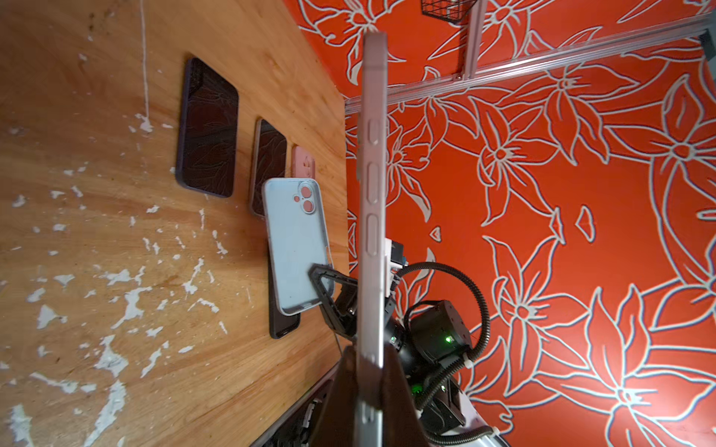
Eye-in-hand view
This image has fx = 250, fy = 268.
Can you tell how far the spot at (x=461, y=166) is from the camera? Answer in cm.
75.4
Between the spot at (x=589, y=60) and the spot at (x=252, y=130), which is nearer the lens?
spot at (x=252, y=130)
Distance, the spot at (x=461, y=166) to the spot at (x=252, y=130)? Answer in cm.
59.2
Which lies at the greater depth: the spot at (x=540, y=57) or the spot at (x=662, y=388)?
spot at (x=540, y=57)
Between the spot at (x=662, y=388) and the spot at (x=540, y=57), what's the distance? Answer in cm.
80.8
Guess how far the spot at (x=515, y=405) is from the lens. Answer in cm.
62.9
